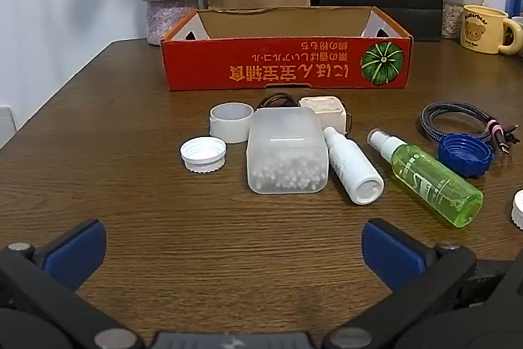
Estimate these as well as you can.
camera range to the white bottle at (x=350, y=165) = 31.4 cm
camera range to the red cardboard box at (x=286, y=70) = 52.2 cm
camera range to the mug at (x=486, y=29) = 64.2 cm
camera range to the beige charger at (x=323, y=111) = 39.0 cm
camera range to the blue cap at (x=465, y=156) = 33.6 cm
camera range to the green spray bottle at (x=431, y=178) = 28.5 cm
